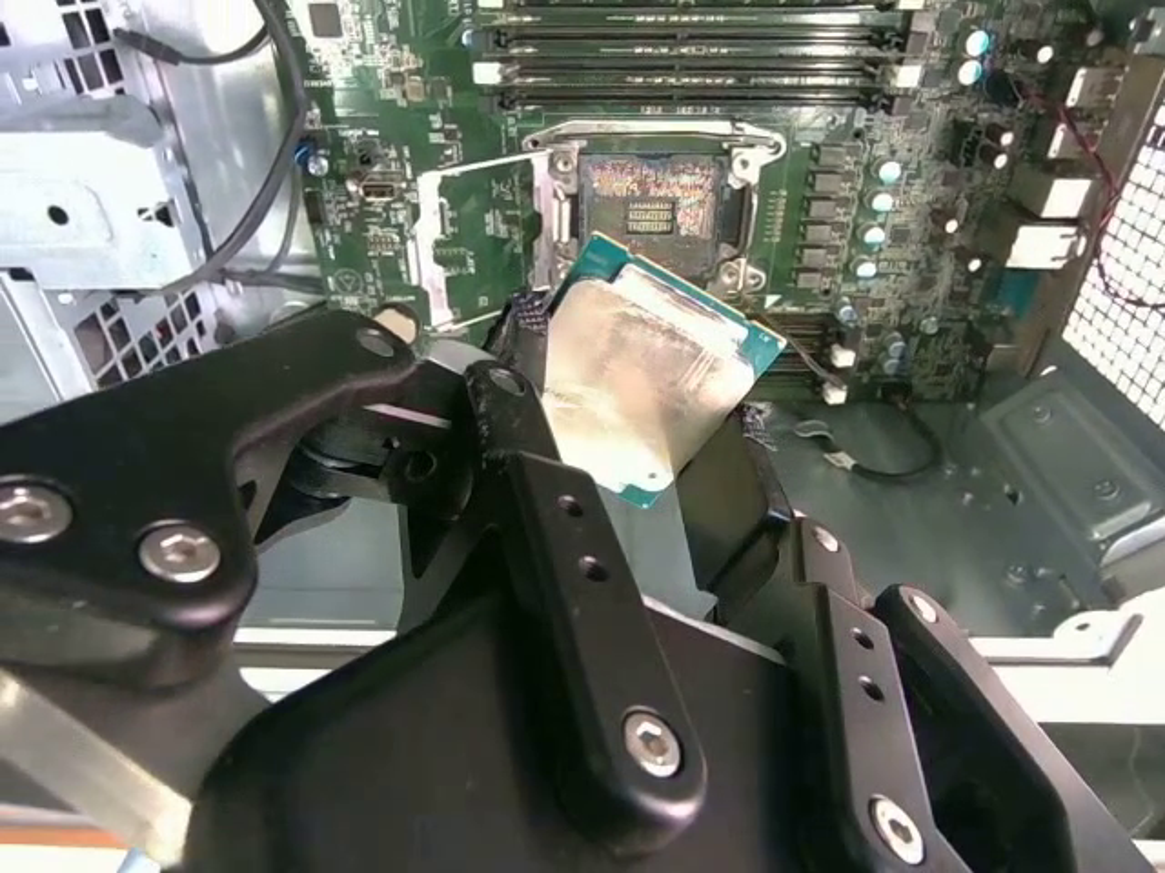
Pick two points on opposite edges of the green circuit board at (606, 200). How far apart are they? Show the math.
Physical size ≈ 28.2 cm
Endpoints: (308, 200), (1003, 200)
Apparent size = 1003 - 308 = 695 px
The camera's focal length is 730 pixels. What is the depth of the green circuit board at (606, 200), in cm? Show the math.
Depth = focal length × physical size / apparent size = 730 × 28.2 / 695 = 29.6 cm
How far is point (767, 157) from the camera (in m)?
0.281
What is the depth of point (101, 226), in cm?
22.1
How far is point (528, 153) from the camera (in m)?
0.278
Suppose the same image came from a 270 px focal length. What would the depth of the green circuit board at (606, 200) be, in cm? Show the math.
Depth = focal length × physical size / apparent size = 270 × 28.2 / 695 = 11.0 cm
